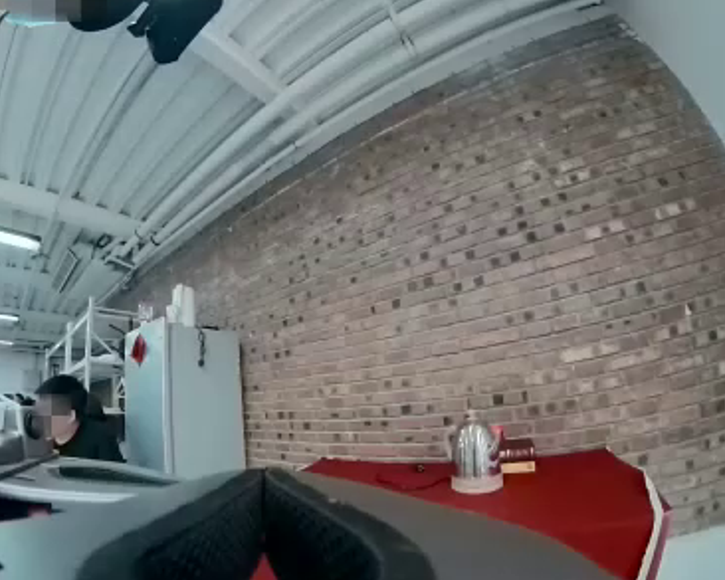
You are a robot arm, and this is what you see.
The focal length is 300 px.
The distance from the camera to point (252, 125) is 4.7 feet.
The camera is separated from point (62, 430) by 2.4 feet.
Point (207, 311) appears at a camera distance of 6.4 feet.
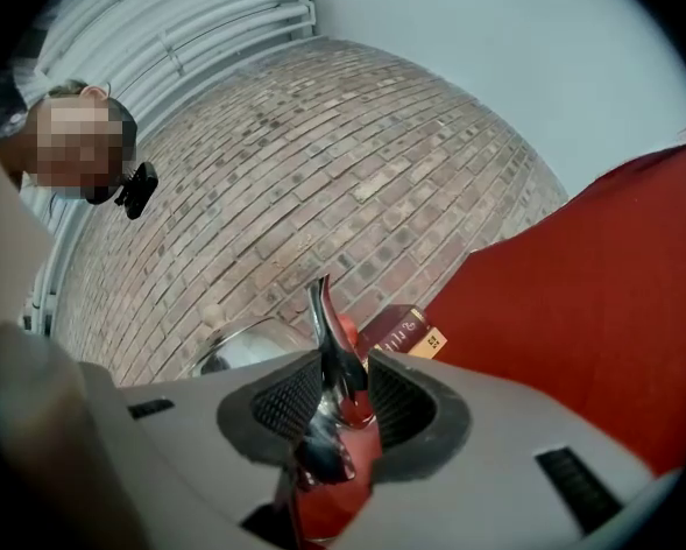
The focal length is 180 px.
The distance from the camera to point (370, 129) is 1.6 feet.
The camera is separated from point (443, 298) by 1.2 feet.
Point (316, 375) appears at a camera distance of 0.3 feet.
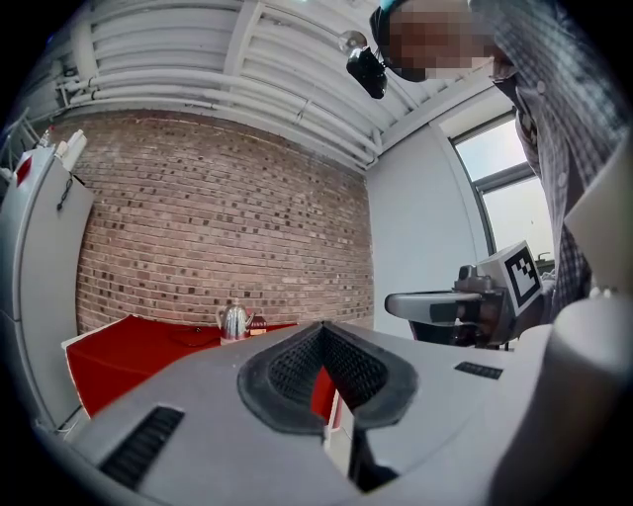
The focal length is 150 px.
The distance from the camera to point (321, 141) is 4.5 feet.
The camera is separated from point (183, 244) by 2.6 feet.
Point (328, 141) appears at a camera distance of 4.6 feet.
